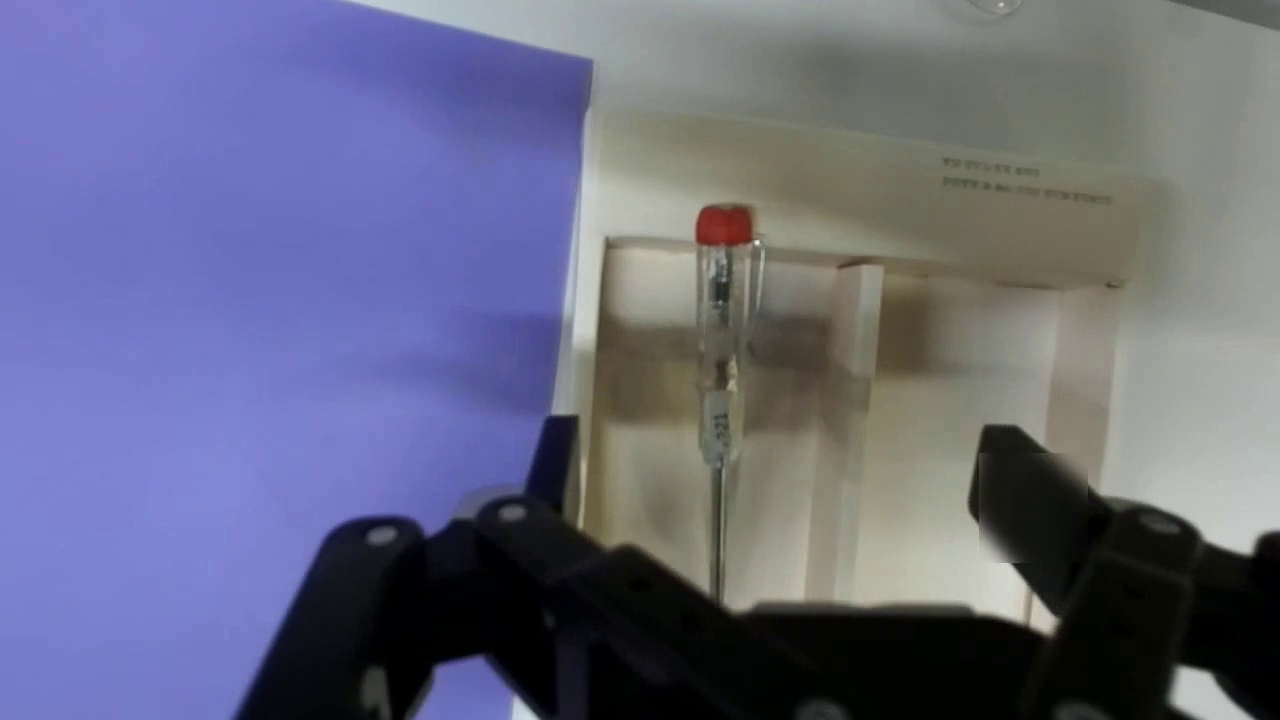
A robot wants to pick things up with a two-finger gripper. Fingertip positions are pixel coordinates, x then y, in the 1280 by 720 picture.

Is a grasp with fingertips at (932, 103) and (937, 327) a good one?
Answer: Yes

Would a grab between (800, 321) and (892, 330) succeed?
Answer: Yes

